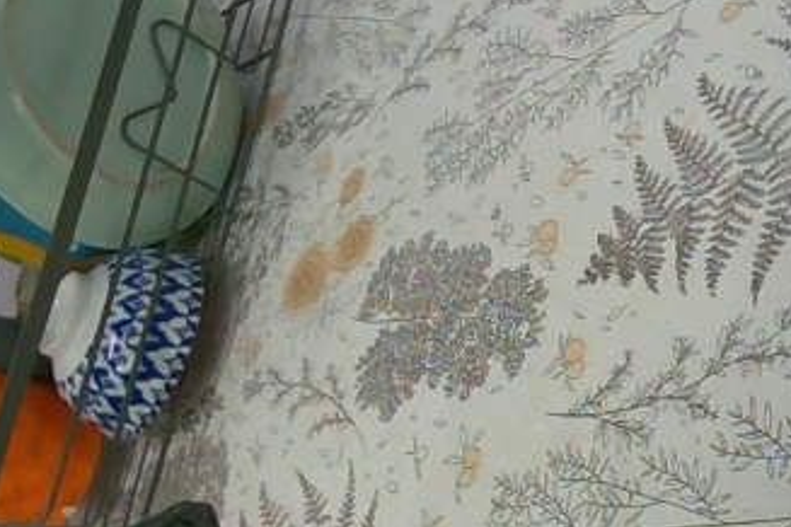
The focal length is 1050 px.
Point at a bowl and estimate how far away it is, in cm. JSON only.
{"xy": [114, 387], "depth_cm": 55.8}
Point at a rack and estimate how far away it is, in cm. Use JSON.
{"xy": [129, 484], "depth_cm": 61.2}
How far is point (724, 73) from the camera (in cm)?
38.1
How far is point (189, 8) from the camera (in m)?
0.59
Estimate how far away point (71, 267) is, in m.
0.60
